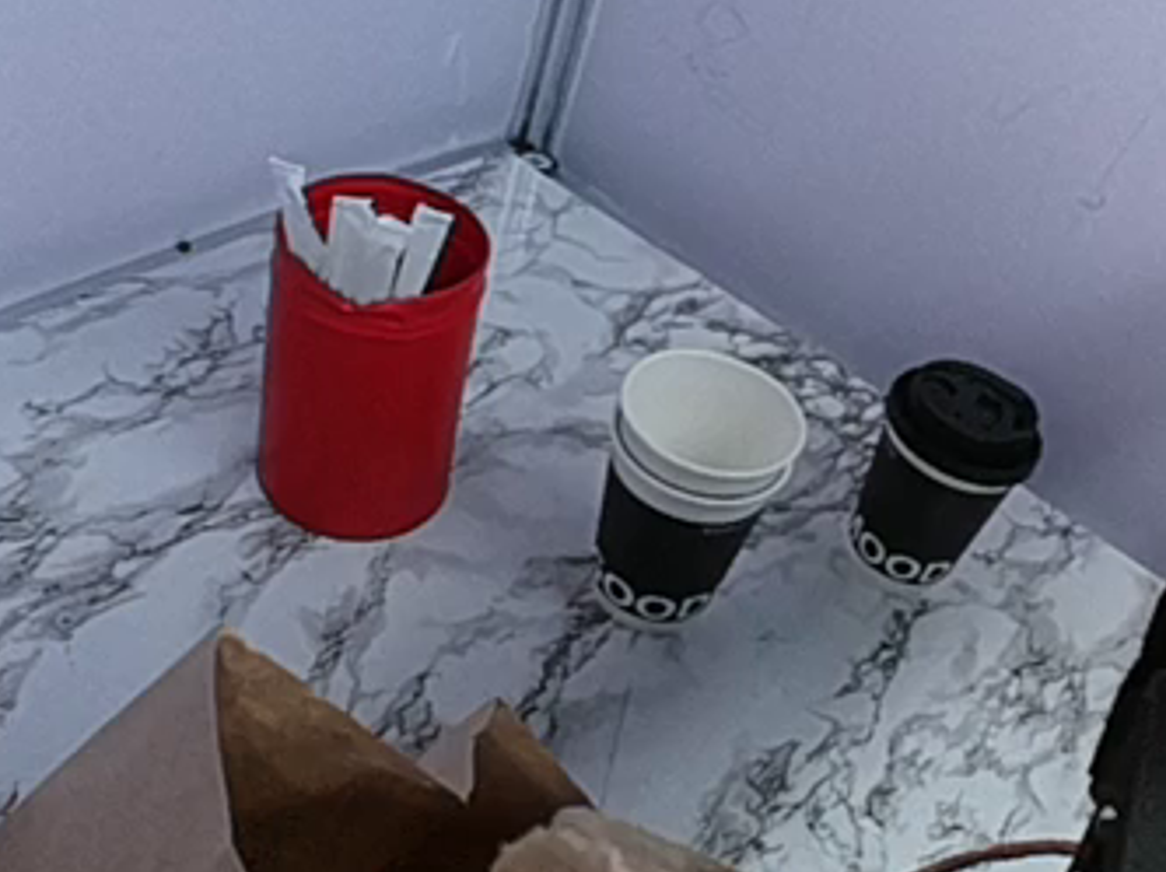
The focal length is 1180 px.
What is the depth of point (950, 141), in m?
0.805
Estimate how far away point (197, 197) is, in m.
0.727
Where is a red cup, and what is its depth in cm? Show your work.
Location: (358, 379)
Edge pixels: (266, 345), (468, 370)
Span in pixels = sqrt((468 - 266)^2 + (370 - 345)^2) = 204 px
Real span: about 9.7 cm
Distance from the camera = focal length * real span / span in pixels = 1180 * 9.7 / 204 = 56.1 cm
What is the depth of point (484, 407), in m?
0.687
